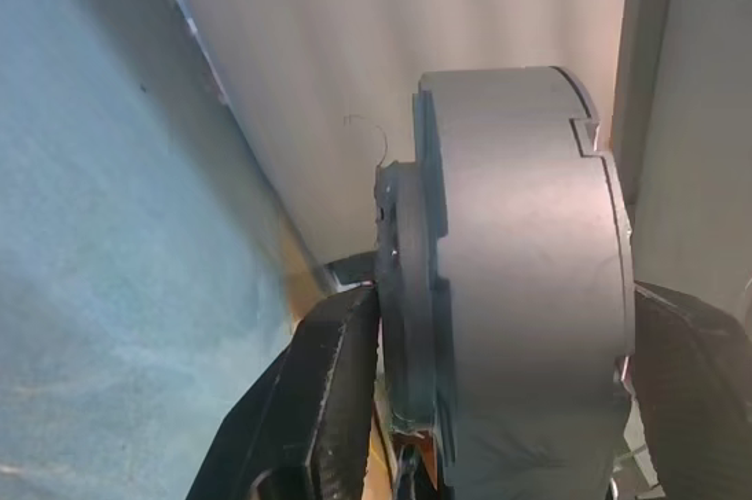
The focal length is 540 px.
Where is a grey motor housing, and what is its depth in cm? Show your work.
Pixel: (506, 268)
Opposite edges: (381, 303), (632, 287)
Apparent size = sqrt((632 - 381)^2 + (303 - 287)^2) = 252 px
True size ≈ 4.3 cm
Depth = focal length * true size / apparent size = 540 * 4.3 / 252 = 9.2 cm
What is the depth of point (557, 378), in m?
0.085
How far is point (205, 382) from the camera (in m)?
0.298
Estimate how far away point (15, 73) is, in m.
0.223
